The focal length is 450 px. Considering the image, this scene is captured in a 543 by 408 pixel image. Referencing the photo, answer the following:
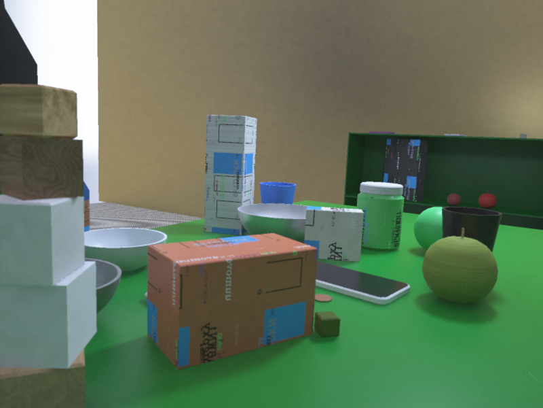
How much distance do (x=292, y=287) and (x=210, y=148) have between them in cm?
44.3

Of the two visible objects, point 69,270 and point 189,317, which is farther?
point 189,317

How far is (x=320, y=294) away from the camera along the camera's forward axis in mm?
481

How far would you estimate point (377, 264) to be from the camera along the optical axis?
0.619 m

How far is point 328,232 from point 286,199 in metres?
0.219

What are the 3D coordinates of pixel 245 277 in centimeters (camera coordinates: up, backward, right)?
(-5.5, -33.7, -2.0)

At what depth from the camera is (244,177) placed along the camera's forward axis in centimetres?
75.5

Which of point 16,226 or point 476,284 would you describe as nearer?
point 16,226

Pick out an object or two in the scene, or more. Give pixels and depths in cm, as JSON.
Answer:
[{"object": "jar", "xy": [381, 215], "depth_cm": 68.2}, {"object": "phone", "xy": [359, 284], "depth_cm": 50.2}, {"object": "bowl", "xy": [121, 239], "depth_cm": 59.9}, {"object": "cube", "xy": [48, 321], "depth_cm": 22.4}]

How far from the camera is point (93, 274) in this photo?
26.2cm

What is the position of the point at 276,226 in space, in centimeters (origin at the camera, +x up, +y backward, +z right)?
(-3.3, -65.9, 0.8)

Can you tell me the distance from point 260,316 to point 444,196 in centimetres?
206.9

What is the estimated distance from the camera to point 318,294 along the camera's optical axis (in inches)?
19.23

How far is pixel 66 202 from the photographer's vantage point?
0.229 m

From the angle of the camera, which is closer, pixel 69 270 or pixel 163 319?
pixel 69 270

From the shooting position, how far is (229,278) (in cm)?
32.9

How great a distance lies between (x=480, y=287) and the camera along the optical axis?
0.451m

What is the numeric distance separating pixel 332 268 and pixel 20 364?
0.393 meters
